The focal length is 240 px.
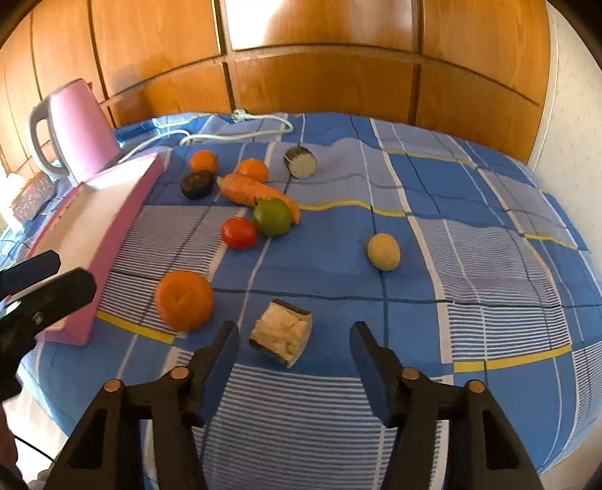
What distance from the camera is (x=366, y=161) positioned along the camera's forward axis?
0.287 meters

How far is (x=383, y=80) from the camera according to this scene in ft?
1.254

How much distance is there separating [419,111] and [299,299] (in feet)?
1.588

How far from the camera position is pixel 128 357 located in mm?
123

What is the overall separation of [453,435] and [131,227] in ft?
1.033

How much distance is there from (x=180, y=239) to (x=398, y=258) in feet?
0.625

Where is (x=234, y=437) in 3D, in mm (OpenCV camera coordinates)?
(-35, 102, 95)

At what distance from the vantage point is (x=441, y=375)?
0.359 ft

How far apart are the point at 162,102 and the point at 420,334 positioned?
65.1 cm

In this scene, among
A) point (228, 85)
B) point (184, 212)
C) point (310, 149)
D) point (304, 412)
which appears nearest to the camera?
point (304, 412)

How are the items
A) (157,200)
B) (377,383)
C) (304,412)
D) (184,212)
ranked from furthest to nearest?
(157,200), (184,212), (304,412), (377,383)

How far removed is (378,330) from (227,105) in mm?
526

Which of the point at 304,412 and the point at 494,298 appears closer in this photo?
the point at 304,412

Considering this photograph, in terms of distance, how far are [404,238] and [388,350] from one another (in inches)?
5.25

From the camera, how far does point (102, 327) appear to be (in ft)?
0.450

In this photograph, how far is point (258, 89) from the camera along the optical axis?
16.81 inches

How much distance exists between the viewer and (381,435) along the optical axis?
0.093 metres

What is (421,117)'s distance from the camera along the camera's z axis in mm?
419

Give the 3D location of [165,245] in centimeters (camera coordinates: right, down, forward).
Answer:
(-12.8, -0.1, 20.4)

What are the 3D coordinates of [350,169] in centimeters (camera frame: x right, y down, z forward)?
(5.9, -8.8, 27.0)

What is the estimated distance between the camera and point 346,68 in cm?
37.7

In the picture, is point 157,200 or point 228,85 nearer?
point 157,200

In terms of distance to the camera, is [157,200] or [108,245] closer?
[108,245]
